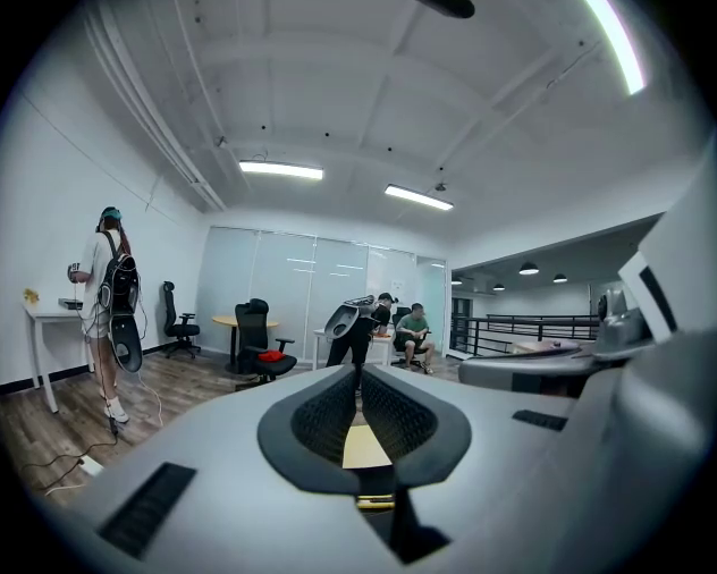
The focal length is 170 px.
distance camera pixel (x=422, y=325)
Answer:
About 3059 millimeters
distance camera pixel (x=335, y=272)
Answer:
About 3331 millimeters
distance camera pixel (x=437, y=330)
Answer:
About 3886 millimeters
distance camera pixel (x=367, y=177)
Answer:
About 3135 millimeters
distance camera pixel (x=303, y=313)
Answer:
About 3080 millimeters
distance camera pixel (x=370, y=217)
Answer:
About 3675 millimeters
